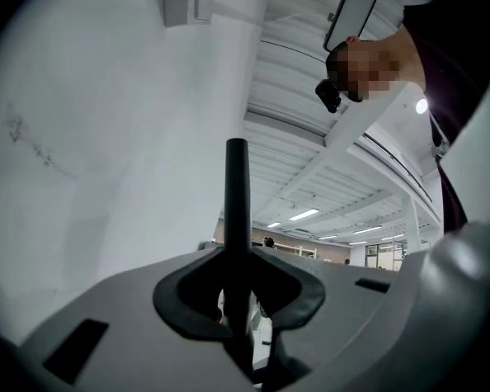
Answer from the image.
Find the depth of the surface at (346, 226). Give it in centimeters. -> 430.7
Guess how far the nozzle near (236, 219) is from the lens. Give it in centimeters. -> 9.7
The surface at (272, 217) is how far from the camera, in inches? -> 186.2
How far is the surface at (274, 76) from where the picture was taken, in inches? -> 38.8
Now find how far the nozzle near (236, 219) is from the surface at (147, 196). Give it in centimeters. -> 22.8
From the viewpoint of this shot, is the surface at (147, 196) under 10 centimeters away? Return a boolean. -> false
